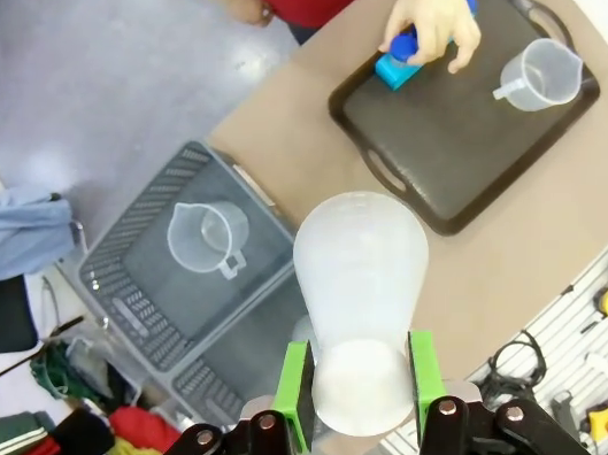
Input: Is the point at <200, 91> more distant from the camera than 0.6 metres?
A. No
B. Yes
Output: B
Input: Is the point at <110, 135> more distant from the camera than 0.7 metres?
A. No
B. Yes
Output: B
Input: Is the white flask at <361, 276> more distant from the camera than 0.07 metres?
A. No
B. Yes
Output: B
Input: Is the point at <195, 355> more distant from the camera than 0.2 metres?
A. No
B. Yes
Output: B
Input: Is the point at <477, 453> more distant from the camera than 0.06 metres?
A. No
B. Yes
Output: B
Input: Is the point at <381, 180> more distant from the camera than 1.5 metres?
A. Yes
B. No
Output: B
